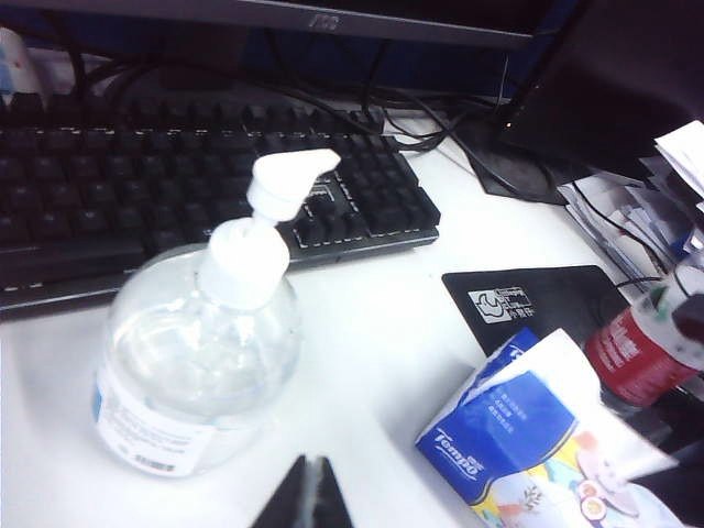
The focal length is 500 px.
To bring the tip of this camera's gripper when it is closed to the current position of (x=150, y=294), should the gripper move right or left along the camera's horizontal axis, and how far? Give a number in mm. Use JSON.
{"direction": "left", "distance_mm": 74}

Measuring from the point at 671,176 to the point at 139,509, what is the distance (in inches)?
23.20

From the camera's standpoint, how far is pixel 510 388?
275mm

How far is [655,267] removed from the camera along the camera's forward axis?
58.3cm

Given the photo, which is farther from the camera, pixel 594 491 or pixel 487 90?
pixel 487 90

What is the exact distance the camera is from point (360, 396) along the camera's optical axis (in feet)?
1.04

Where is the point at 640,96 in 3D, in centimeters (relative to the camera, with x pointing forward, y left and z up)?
(57.8, -32.2, 19.5)

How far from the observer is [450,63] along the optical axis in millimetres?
637

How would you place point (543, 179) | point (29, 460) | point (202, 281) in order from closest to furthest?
point (202, 281) → point (29, 460) → point (543, 179)

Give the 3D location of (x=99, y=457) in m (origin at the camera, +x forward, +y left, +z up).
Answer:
(0.234, 0.122, -0.090)

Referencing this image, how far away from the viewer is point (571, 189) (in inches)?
24.86

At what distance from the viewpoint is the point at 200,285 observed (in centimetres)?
18.9

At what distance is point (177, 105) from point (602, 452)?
0.34 metres

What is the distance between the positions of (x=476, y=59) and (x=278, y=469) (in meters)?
0.58

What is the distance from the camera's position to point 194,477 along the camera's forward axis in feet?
0.81

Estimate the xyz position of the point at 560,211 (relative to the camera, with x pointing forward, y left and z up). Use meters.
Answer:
(0.612, -0.243, 0.065)

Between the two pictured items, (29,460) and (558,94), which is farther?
(558,94)

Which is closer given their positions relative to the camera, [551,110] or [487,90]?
[551,110]

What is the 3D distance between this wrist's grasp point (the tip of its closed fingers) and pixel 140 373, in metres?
0.12

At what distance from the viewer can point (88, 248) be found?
0.854ft

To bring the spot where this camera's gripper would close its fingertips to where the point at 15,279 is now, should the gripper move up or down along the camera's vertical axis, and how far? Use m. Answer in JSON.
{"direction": "up", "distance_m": 0.031}

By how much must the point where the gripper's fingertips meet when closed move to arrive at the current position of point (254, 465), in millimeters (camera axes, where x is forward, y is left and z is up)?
(167, 46, -67)

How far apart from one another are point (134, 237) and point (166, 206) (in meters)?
0.03

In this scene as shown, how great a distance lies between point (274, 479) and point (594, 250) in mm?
468

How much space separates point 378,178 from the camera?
40.2 centimetres

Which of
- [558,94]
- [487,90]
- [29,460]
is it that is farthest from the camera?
[487,90]

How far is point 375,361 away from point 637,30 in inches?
17.25
